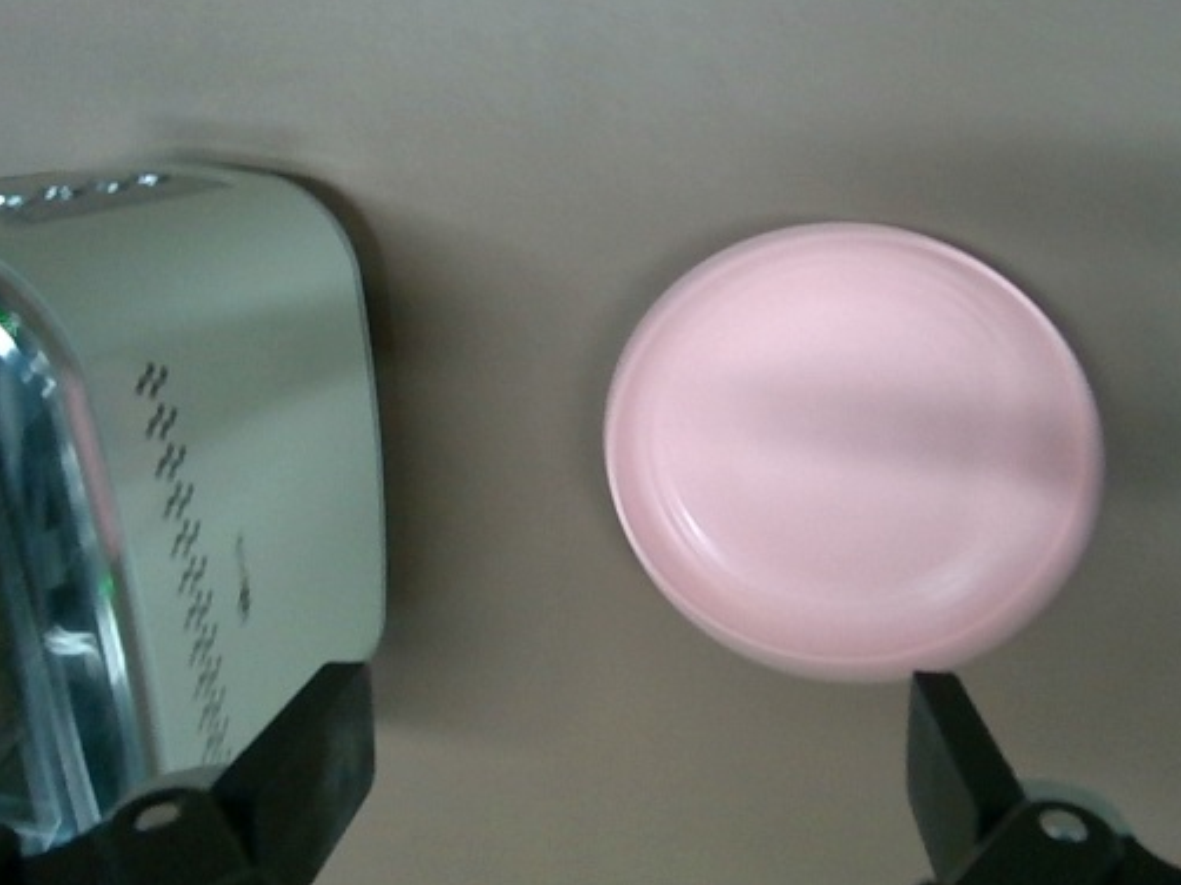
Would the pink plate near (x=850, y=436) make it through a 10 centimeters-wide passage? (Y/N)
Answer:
N
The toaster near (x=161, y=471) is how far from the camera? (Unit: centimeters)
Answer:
Roughly 27.5 centimeters from the viewpoint.
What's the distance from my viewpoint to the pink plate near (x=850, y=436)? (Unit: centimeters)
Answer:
It's 39.5 centimeters away.
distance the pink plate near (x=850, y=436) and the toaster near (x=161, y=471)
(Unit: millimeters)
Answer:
Around 258 millimeters.
